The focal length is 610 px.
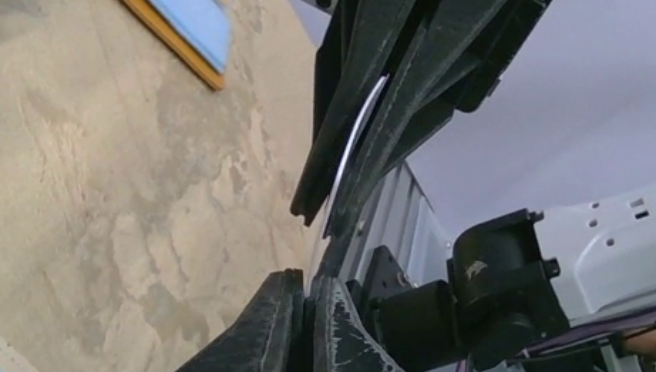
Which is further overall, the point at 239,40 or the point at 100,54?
the point at 239,40

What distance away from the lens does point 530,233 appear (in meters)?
0.42

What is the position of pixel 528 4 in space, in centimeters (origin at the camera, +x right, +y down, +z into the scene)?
(6.4, -5.8, 19.4)

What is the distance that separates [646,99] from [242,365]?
0.66 meters

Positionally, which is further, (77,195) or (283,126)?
(283,126)

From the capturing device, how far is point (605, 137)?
668 millimetres

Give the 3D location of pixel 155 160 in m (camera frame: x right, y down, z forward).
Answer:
(-0.097, -0.014, 0.346)

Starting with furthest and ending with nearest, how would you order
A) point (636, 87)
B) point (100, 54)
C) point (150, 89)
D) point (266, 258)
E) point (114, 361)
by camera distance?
point (636, 87), point (266, 258), point (150, 89), point (100, 54), point (114, 361)

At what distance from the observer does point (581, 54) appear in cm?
63.5

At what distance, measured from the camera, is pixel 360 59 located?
161 mm

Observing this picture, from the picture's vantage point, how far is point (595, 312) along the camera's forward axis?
391 millimetres

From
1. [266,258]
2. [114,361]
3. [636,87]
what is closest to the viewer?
[114,361]

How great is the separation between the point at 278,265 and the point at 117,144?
0.14 meters

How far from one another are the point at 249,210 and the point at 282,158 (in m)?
0.08

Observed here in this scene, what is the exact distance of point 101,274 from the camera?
11.00 inches

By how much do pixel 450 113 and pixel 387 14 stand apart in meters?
0.07

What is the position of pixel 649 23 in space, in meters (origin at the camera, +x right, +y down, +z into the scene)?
(0.325, -0.164, 0.606)

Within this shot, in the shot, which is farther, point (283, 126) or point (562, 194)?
point (562, 194)

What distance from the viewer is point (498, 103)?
2.232ft

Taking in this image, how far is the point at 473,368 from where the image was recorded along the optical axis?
16.28 inches

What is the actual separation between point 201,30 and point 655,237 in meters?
0.33

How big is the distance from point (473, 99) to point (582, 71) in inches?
19.22

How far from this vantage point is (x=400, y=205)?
26.37 inches
